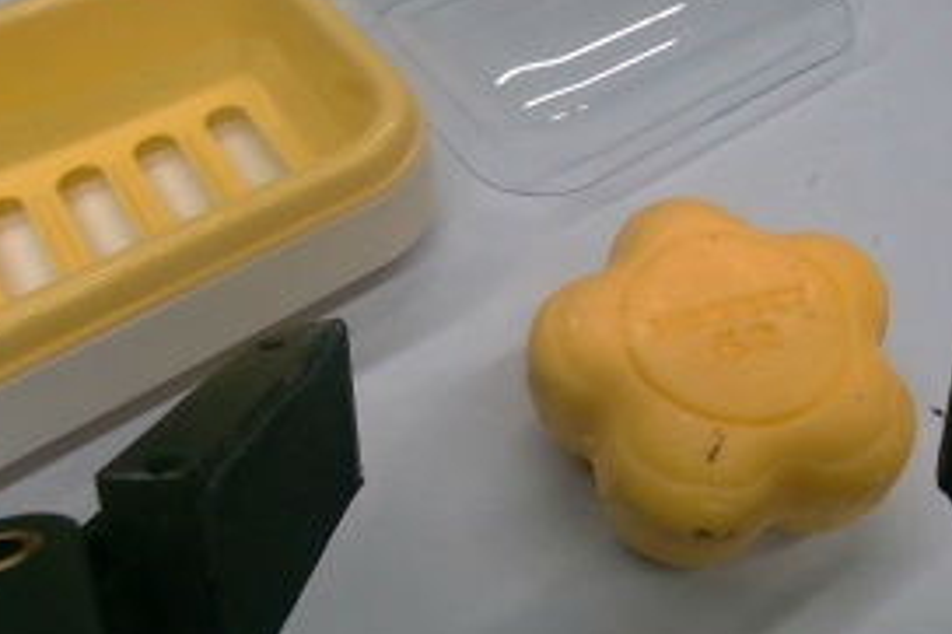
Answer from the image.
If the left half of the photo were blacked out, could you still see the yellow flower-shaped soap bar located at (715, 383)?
Yes.
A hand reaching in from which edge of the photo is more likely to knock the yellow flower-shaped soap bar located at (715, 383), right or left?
Right.
